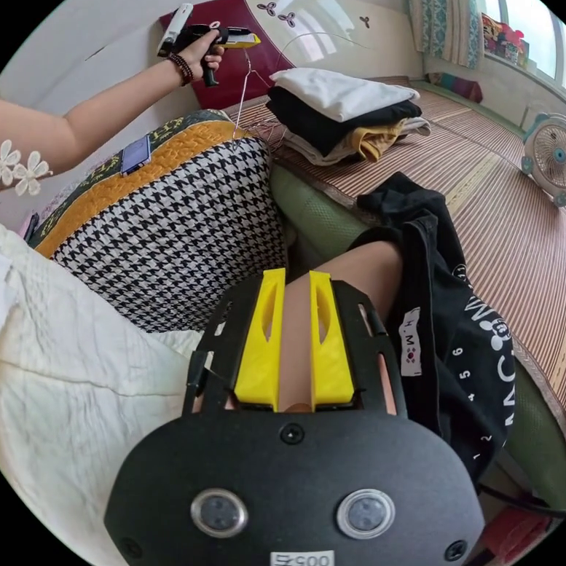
I'm trying to figure out if pixel [274, 117] or pixel [315, 148] is closer to the camera. Which? Use a full sentence. Weighing pixel [274, 117] against pixel [315, 148] for camera distance, the nearer is pixel [315, 148].
What is the depth value of pixel [293, 263]? In centimetres, please. Tell me briefly. The picture puts pixel [293, 263] at a depth of 90.6 cm.
Calculate the distance from pixel [274, 117] to pixel [315, 148]. In centimetres, please. Tell me briefly. Pixel [274, 117] and pixel [315, 148] are 51.5 cm apart.
What is the range offset of pixel [265, 247] behind pixel [382, 256]? In centimetres, please. Use a full sentence. In this image, pixel [265, 247] is behind pixel [382, 256] by roughly 49.1 cm.
Of the two, pixel [185, 143] and pixel [131, 208], which is closest to the camera? Tell me briefly. Depth-wise, of pixel [185, 143] and pixel [131, 208], the nearer is pixel [131, 208].
